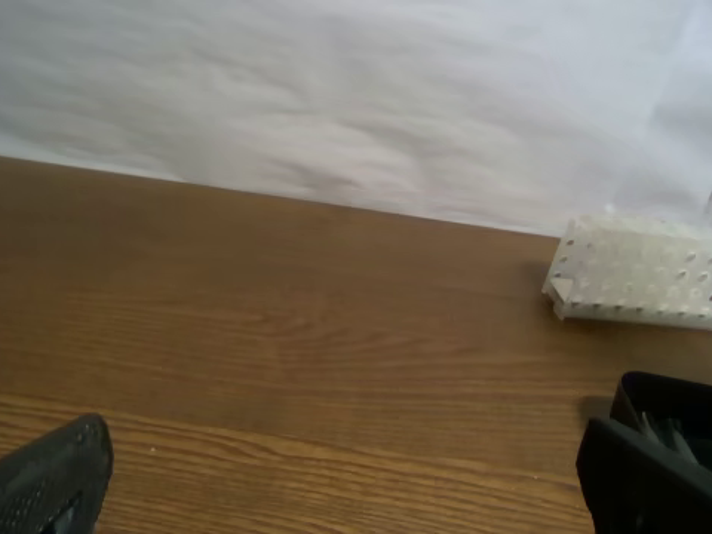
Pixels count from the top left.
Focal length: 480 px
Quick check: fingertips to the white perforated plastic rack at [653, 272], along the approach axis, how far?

327 mm

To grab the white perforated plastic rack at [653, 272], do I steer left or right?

Right

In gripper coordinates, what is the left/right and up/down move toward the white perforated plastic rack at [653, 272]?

276 mm to the right, then 122 mm down

